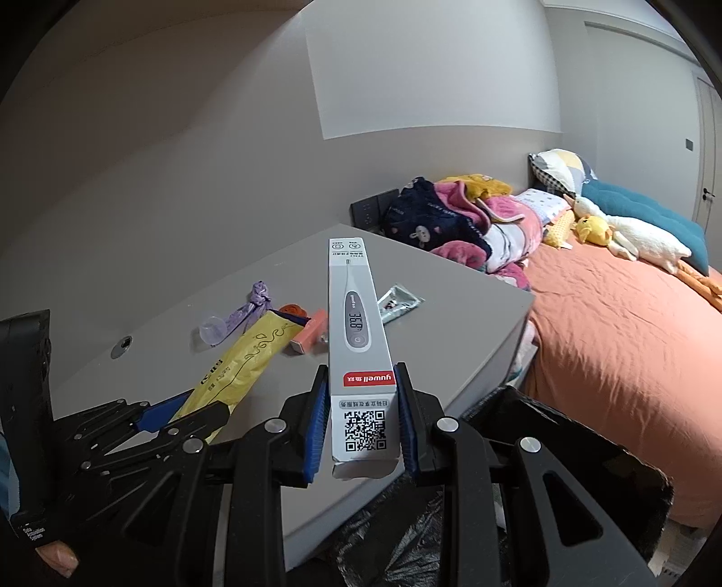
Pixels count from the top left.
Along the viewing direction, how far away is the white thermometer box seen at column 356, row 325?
Roughly 13.2 cm from the viewpoint.

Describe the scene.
A gripper holds a white thermometer box above a bin in a bedroom, while another gripper at the left holds a yellow packet. Behind them is a grey tabletop with a few small items and a pile of clothes. On the right, a bed with a coral-coloured cover has pillows and plush toys on it.

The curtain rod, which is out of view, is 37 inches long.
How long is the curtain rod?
37 inches

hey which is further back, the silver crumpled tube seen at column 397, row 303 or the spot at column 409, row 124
I'd go with the spot at column 409, row 124.

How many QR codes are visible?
There is one QR code visible.

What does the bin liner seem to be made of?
Thin black plastic

